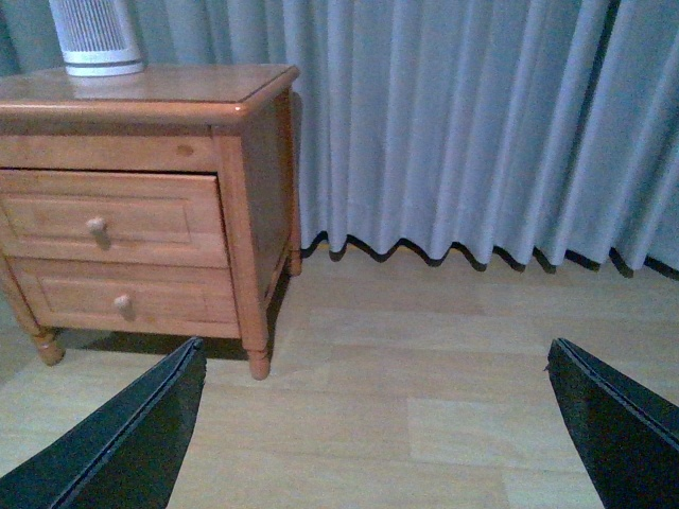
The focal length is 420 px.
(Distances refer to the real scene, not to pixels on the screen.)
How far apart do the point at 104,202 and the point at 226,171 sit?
0.189 m

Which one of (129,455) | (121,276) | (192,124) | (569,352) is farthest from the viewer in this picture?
(121,276)

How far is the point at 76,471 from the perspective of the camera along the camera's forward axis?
0.203 feet

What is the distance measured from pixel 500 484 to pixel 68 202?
750 millimetres

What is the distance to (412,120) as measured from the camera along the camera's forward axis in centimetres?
89.5

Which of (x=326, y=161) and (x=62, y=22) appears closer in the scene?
(x=62, y=22)

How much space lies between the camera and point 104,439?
6.8 cm

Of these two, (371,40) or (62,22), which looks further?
(371,40)

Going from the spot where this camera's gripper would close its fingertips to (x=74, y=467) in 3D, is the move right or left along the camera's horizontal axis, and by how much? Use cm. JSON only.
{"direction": "left", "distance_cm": 4.7}

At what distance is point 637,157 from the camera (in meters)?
0.856

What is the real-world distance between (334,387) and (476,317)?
0.385 m

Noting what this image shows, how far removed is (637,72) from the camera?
802mm

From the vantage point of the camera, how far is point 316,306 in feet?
3.306

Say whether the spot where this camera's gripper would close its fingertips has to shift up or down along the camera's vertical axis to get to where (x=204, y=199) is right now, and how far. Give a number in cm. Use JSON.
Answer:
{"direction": "up", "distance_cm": 10.5}

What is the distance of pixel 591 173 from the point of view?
0.918 meters

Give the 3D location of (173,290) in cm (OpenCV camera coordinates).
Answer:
(-26.1, 4.8, 66.2)

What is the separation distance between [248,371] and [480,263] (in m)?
0.663

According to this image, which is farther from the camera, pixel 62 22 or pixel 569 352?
pixel 62 22

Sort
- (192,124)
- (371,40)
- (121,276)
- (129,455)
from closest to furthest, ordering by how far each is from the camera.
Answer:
(129,455), (192,124), (121,276), (371,40)

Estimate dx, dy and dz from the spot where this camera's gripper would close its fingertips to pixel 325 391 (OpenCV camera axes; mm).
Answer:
(-35, 221, 677)

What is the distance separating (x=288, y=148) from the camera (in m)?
0.841

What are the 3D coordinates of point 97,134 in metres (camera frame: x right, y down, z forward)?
(-0.318, -0.164, 0.548)

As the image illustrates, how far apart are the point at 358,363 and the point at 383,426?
0.157 metres

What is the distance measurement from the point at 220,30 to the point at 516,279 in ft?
2.967

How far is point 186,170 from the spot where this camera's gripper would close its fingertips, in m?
0.535

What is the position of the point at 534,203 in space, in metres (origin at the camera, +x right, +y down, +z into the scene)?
(0.441, -0.129, 0.955)

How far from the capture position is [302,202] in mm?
1025
